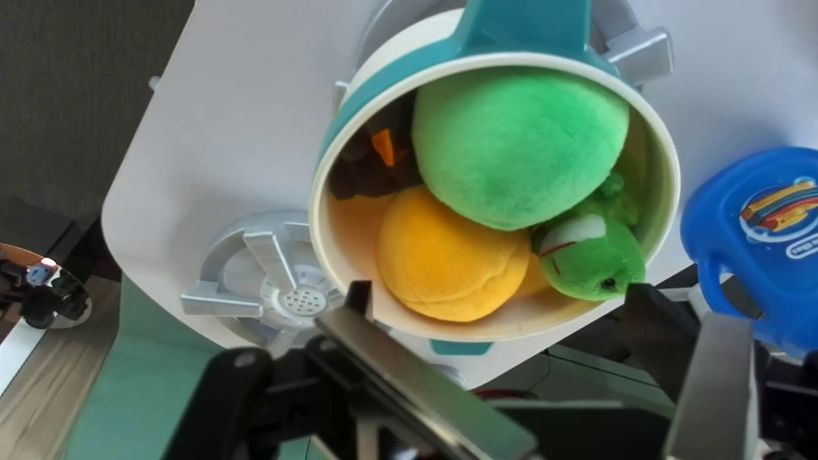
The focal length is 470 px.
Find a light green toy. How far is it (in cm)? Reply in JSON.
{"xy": [583, 243], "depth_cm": 15.9}
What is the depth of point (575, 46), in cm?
12.3
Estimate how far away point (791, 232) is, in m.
0.198
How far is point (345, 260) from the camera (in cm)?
17.6
